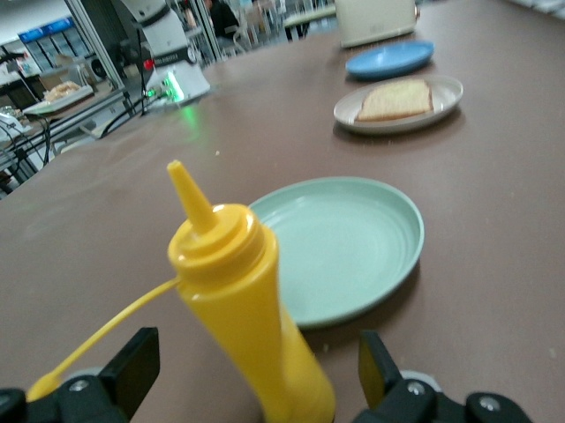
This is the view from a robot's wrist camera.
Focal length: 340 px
How far forward is the pale mint-green plate at column 350, row 233, measured from the fingertips along where the gripper points in cm? No need to be exact. Just the number. 18
Looking at the image, how far left or right of the fingertips is the pale mint-green plate at column 350, row 233 in cm? No need to be exact. Just the number. Count right as positive. +8
the move, not forward, that aims the claw at the yellow squeeze bottle at column 222, row 251 in cm? No need to be exact. Just the number. Count right and down as positive. (-1, -5)
Is the pale mint-green plate at column 350, row 233 higher or lower than the gripper's aim point in the wrist camera, and by what distance in cm? No need to be exact. Just the number. Count down as positive. -2
